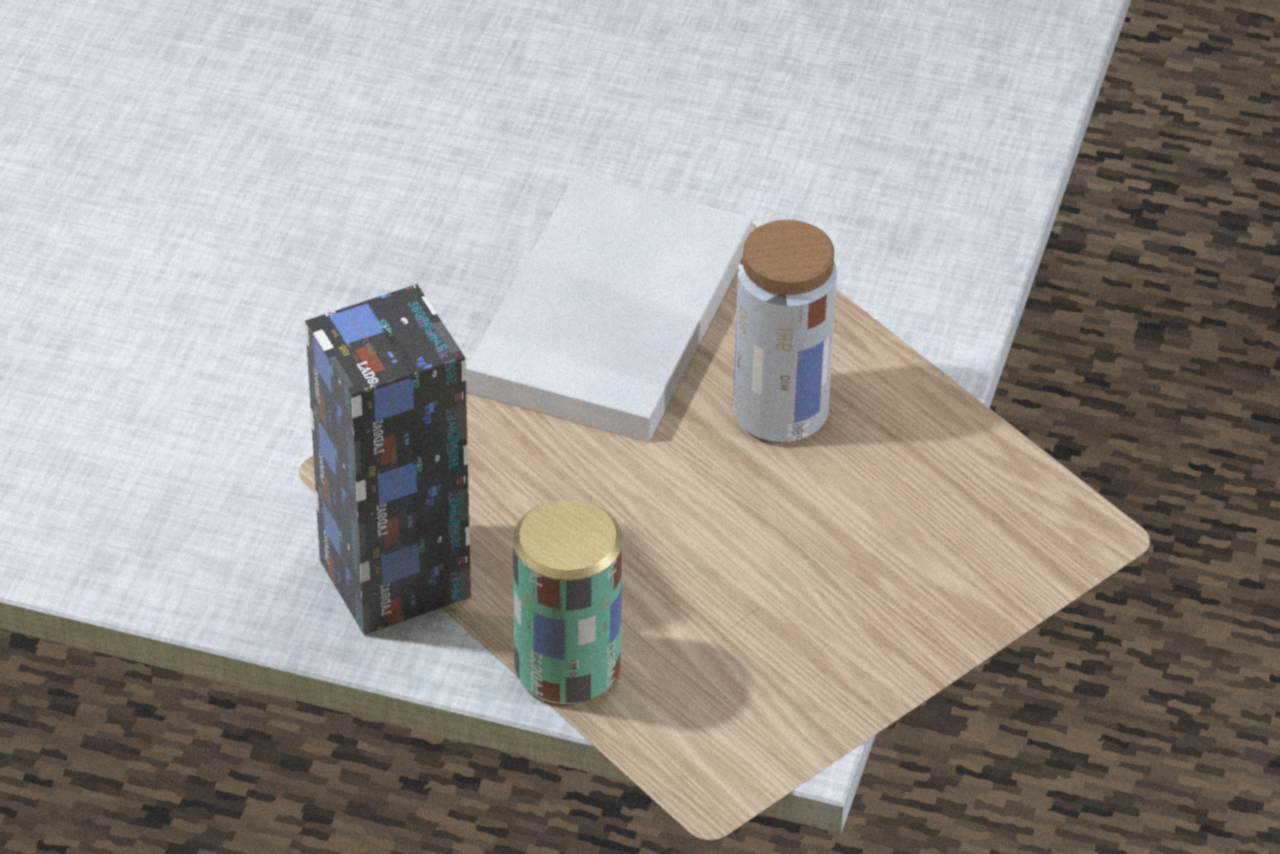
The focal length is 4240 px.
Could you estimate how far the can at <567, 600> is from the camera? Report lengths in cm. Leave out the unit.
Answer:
254
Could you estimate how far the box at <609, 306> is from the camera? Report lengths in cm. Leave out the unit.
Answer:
283
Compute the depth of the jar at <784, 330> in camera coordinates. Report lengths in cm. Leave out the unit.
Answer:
269
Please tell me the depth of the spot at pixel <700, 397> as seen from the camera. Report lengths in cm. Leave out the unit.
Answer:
280
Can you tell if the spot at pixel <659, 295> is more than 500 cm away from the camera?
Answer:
no
